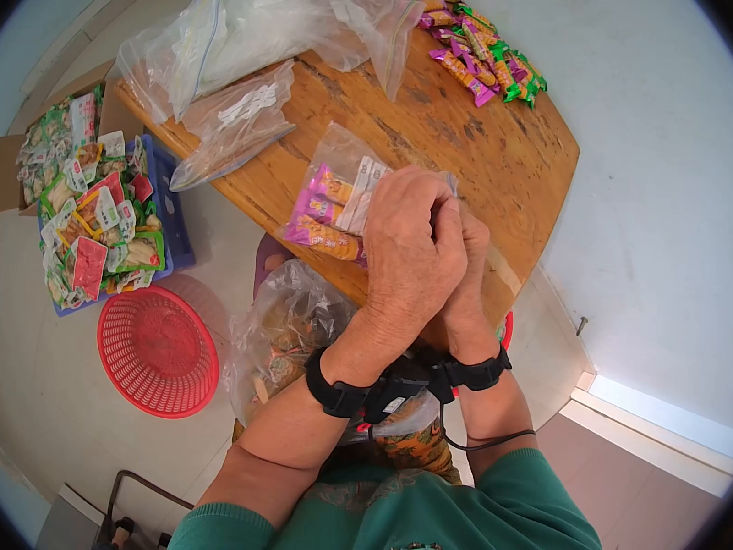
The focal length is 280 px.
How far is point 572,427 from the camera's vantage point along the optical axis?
103.7 cm

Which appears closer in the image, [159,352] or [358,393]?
[358,393]

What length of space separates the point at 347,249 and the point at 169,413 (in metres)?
0.718

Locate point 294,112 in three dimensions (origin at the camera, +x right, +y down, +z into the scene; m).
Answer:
(-0.071, -0.163, 0.242)

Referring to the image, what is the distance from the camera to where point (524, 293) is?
39.47 inches

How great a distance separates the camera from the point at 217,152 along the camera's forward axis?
0.677 feet

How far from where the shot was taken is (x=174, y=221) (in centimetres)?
57.0

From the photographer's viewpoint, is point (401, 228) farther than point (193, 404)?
No

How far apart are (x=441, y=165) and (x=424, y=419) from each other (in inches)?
11.89

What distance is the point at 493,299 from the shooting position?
0.345 m

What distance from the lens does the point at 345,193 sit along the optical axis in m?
0.247

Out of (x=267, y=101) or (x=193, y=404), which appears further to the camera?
(x=193, y=404)

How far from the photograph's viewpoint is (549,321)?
1.066 meters

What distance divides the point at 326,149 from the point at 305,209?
64 millimetres

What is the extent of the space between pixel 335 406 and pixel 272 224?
0.565 feet

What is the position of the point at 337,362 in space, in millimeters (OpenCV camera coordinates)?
(-22, 68, 213)

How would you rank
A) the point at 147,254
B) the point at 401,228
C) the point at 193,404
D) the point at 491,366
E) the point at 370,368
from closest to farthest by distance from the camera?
the point at 401,228 → the point at 370,368 → the point at 491,366 → the point at 147,254 → the point at 193,404

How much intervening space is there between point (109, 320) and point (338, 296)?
0.686 metres

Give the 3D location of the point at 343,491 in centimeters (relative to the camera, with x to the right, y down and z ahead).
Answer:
(-2.2, 22.6, 22.9)

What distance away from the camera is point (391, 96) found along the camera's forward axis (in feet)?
0.845

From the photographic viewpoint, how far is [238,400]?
294mm

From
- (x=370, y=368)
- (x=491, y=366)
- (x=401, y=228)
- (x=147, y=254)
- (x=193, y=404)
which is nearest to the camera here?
(x=401, y=228)

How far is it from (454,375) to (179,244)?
2.160 feet
